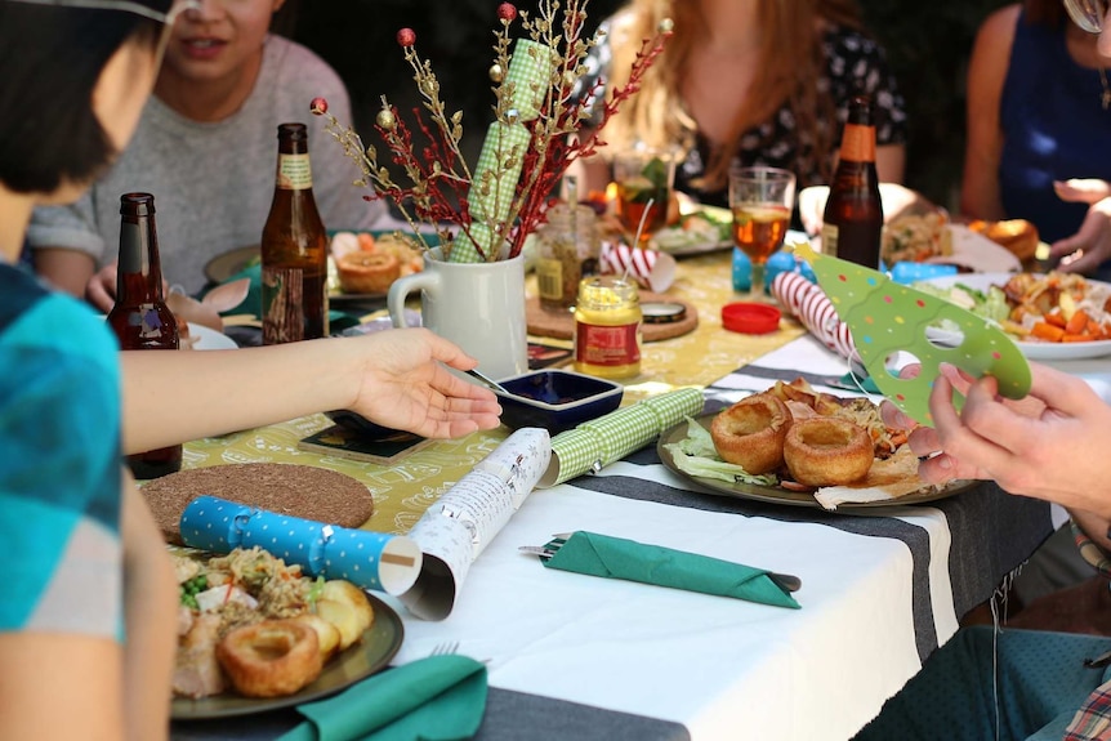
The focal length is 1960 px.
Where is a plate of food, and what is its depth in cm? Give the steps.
Position in the image: (801, 451)
Endpoints: (661, 436), (971, 482)
Span in pixels = √((971 − 661)² + (482 − 436)²) = 313 px
True span ≈ 26.1 cm
Depth = focal length × true span ÷ span in pixels = 1960 × 26.1 ÷ 313 = 163.4 cm
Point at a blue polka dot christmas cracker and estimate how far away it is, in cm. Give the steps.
Position in the image: (304, 543)
Endpoints: (183, 514), (418, 568)
Span in pixels = √((418 − 183)² + (568 − 514)²) = 241 px
True span ≈ 17.2 cm
Depth = focal length × true span ÷ span in pixels = 1960 × 17.2 ÷ 241 = 139.9 cm
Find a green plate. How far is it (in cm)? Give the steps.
Position in the image: (780, 491)
Endpoints: (661, 460), (971, 486)
Span in pixels = √((971 − 661)² + (486 − 460)²) = 311 px
True span ≈ 25.4 cm
Depth = focal length × true span ÷ span in pixels = 1960 × 25.4 ÷ 311 = 160.1 cm
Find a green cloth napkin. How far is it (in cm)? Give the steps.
Position in the image: (664, 567)
Endpoints: (550, 544), (801, 606)
Span in pixels = √((801 − 550)² + (606 − 544)²) = 259 px
True span ≈ 19.0 cm
Depth = focal length × true span ÷ span in pixels = 1960 × 19.0 ÷ 259 = 143.8 cm
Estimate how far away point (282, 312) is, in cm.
195.1
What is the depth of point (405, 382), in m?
1.625
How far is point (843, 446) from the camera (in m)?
1.608
